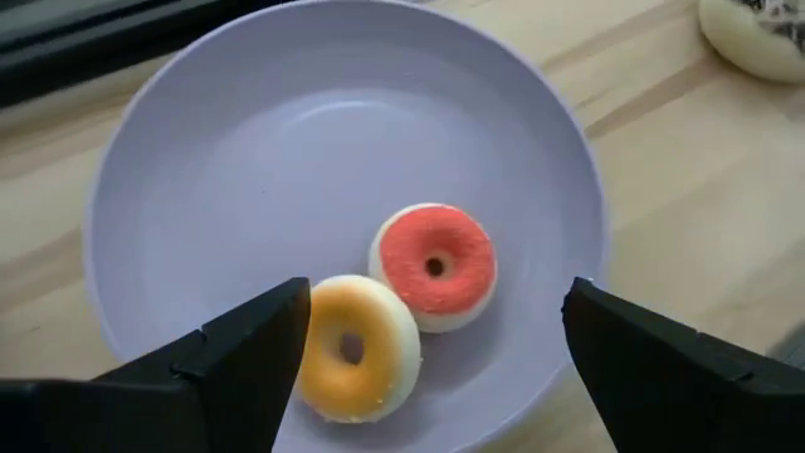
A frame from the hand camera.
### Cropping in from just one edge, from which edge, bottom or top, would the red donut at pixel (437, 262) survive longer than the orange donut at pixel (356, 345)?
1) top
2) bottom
2) bottom

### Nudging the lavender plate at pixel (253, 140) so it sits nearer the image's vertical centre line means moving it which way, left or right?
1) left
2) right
2) right

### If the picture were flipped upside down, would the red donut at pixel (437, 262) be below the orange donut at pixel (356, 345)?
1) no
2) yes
2) yes

